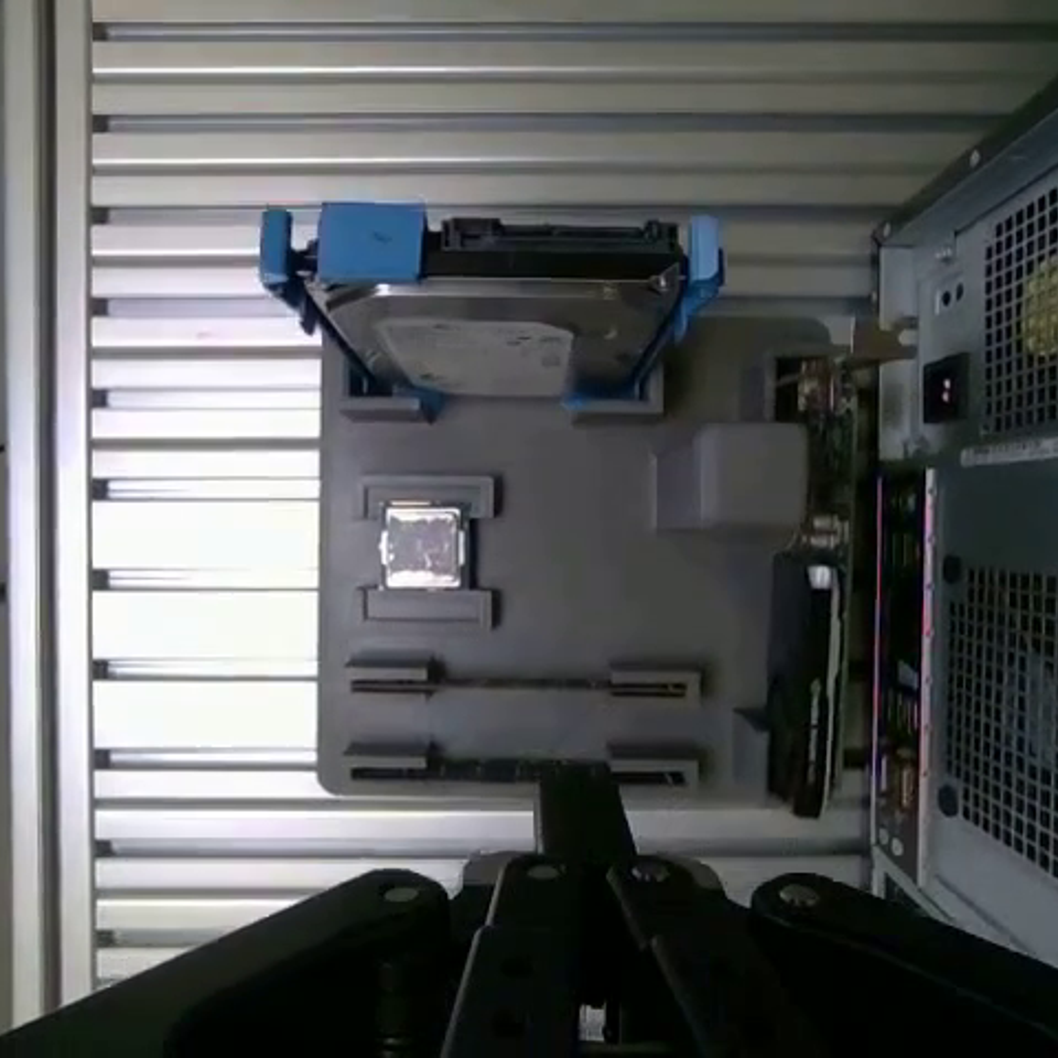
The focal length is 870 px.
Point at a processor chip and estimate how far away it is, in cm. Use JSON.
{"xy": [422, 545], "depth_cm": 35.5}
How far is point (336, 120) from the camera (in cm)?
37.3
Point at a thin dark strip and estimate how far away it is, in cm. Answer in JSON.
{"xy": [516, 768], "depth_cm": 36.5}
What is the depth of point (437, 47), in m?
0.372
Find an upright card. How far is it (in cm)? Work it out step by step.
Position in the image: (814, 664)
Endpoints: (799, 814), (809, 547)
Size in pixels = sqrt((809 - 799)**2 + (814 - 547)**2) = 267 px
True size ~ 9.3 cm
Depth = focal length * true size / size in pixels = 870 * 9.3 / 267 = 30.3 cm
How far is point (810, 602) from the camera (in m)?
0.297
